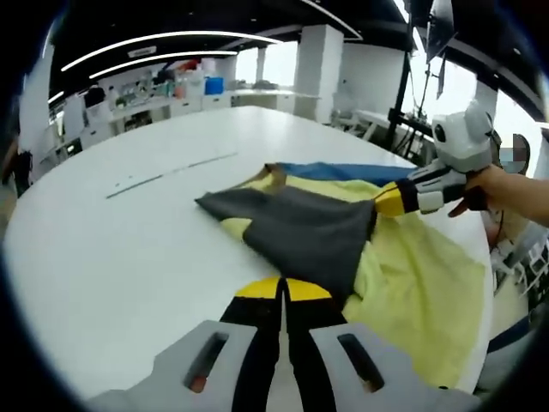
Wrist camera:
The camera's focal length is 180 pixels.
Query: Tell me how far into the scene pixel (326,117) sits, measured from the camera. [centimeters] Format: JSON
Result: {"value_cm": 386.8}
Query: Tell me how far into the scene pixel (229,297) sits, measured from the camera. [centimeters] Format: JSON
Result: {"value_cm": 13.4}
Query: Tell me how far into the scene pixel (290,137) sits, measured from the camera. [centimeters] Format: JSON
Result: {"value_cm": 49.1}
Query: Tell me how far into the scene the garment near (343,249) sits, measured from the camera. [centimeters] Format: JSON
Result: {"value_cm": 15.3}
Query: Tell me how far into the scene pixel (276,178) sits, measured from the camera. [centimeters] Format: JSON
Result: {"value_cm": 28.3}
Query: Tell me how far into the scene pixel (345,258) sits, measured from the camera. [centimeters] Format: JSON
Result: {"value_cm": 14.9}
